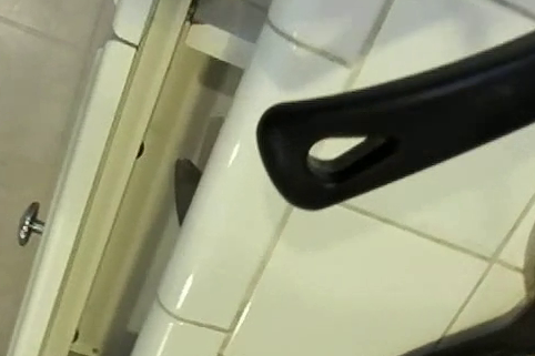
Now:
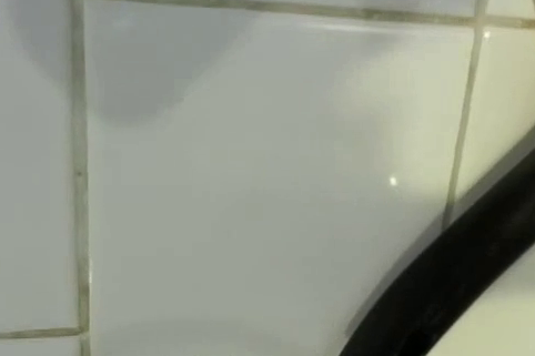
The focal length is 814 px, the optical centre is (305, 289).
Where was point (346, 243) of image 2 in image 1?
[381, 337]
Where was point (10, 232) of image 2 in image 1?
[217, 279]
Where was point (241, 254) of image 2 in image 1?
[325, 325]
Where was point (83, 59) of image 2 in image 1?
[290, 218]
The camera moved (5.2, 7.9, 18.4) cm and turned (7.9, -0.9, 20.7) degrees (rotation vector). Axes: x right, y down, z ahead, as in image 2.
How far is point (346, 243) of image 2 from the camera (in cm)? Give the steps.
Match in image 1: (381, 337)
Lens distortion: small
Corrected for the turn = (381, 337) rotated by (-7.9, 0.9, -20.7) degrees = (427, 416)
Disparity in y = 416 - 243 = 173 px
Pixels from centre = 416 - 289 = 127 px
Depth = (focal length × move down - pixels from centre × move ahead) / disparity = (814 × 7.9 - 127 × 18.4) / 173 = (6430.6 - 2336.8) / 173 = 4093.8 / 173 = 23.7 cm
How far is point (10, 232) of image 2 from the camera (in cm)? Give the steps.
Match in image 1: (217, 279)
Lens distortion: small
Corrected for the turn = (217, 279) rotated by (-7.9, 0.9, -20.7) degrees = (251, 419)
Disparity in x = 251 - 10 = 241 px
Pixels from centre = 251 - 305 = -54 px
Depth = (focal length × move right - pixels from centre × move ahead) / disparity = (814 × 5.2 - (-54) × 18.4) / 241 = (4232.8 - (-993.6)) / 241 = 5226.4 / 241 = 21.7 cm
